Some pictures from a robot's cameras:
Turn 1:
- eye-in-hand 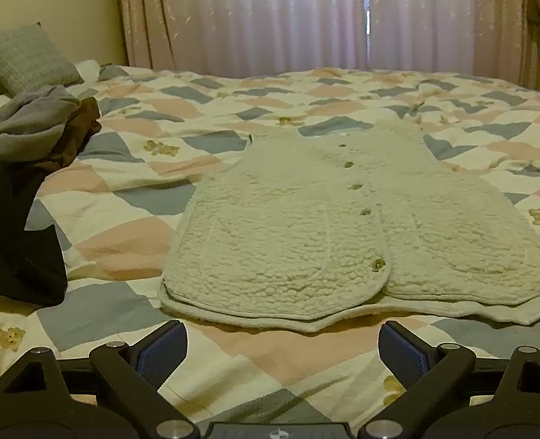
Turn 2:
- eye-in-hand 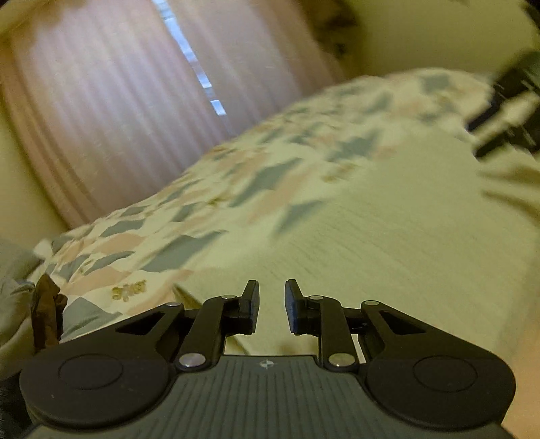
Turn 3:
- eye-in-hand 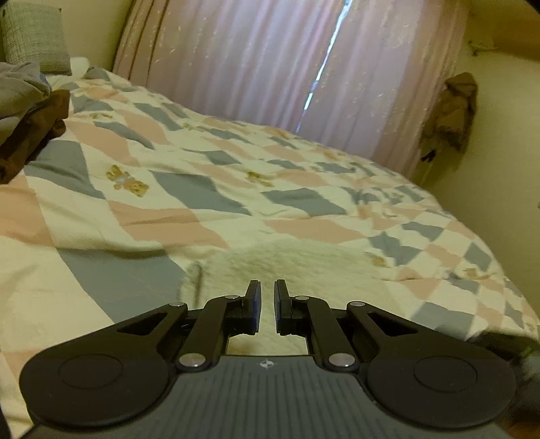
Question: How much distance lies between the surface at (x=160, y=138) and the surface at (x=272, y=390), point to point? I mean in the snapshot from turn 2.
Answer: 74.7 inches

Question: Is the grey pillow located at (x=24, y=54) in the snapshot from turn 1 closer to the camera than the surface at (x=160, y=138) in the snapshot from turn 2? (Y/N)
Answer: Y

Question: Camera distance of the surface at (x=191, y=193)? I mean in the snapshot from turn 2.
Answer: 34.1 inches

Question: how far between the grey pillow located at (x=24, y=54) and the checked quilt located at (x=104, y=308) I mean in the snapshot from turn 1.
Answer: 48.5 inches

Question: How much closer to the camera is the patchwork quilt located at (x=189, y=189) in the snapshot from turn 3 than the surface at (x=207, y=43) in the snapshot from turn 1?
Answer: 58.7 inches

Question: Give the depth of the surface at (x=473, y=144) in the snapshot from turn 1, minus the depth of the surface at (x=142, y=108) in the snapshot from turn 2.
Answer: -30.9 inches

